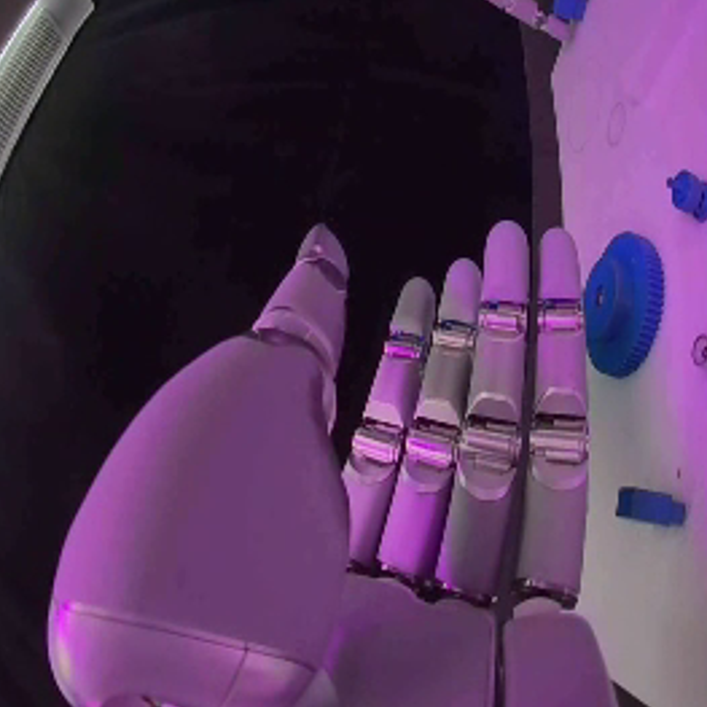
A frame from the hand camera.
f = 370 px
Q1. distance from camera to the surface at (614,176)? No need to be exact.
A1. About 20 centimetres from the camera.

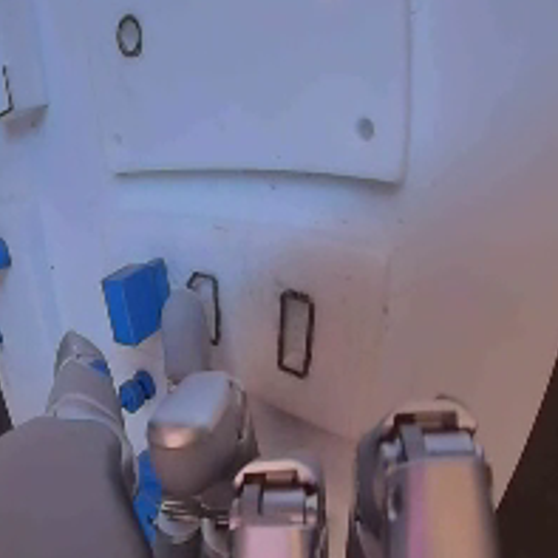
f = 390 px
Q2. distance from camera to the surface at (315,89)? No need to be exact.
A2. About 11 centimetres from the camera.

